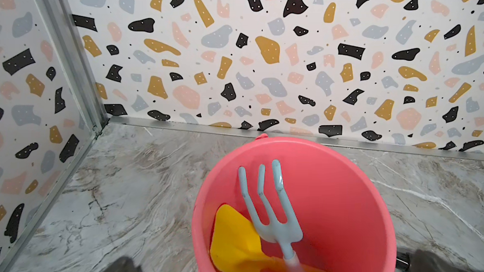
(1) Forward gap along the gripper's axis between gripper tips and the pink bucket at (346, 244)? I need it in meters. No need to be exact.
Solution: about 0.19 meters
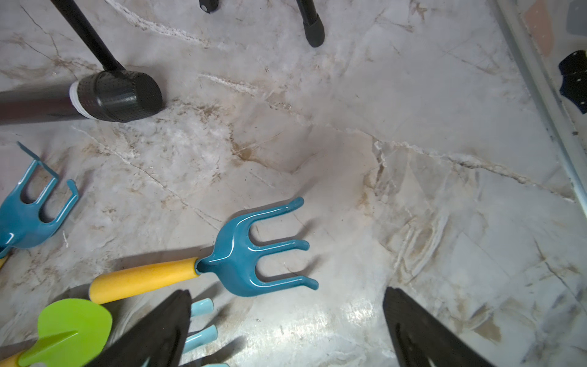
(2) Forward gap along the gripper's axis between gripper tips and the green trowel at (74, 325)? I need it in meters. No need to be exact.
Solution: about 0.06 meters
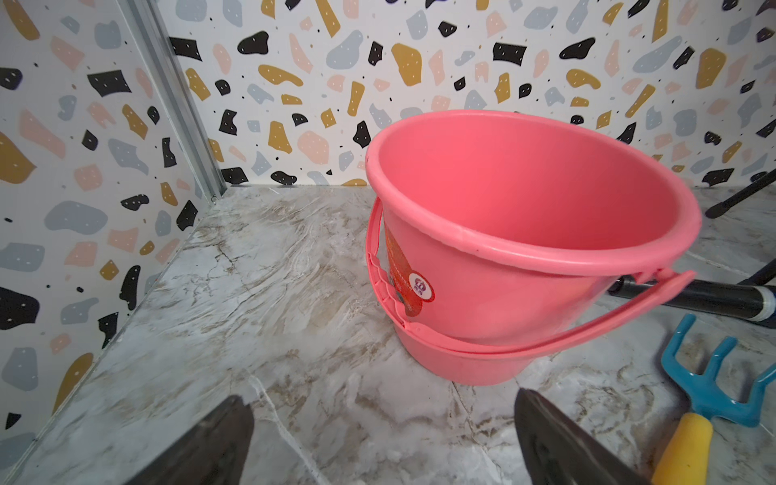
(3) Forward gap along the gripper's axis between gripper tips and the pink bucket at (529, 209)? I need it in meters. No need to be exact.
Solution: about 0.21 meters
